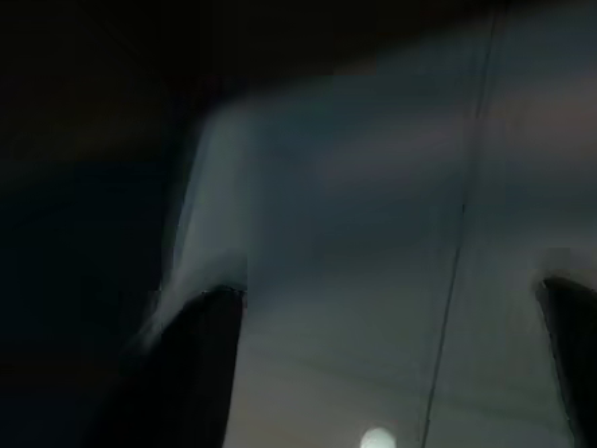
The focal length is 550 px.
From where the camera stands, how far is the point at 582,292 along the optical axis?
3.80 inches

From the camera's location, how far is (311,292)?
0.868 metres

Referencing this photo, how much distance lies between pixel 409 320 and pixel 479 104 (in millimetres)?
357

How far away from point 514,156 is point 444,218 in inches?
5.55

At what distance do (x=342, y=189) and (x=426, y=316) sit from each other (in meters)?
0.247

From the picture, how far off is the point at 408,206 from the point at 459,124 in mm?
155

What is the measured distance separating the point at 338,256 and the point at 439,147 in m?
0.234

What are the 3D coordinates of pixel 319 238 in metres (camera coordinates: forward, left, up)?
(0.887, -0.036, -0.023)

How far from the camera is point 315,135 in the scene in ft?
3.112

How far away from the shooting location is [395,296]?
818 millimetres

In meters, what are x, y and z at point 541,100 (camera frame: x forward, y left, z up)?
(0.821, -0.375, 0.191)

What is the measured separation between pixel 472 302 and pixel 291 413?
316 mm

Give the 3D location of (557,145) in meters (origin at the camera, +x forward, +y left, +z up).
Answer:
(0.797, -0.389, 0.117)

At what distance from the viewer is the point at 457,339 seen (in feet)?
2.511

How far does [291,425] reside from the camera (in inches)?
32.28

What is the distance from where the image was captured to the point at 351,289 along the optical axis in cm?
84.3

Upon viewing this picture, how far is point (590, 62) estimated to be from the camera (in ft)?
2.665

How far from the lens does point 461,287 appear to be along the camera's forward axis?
786 millimetres
